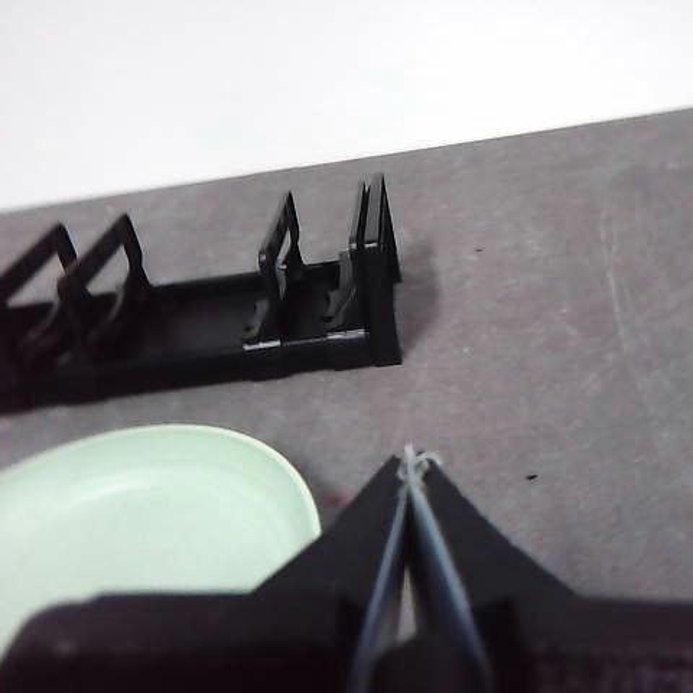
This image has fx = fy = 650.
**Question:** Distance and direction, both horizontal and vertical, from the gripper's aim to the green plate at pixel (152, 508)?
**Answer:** 12.5 centimetres left and 11.3 centimetres down to line up with the green plate.

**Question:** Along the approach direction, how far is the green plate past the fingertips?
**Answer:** About 14.6 centimetres.

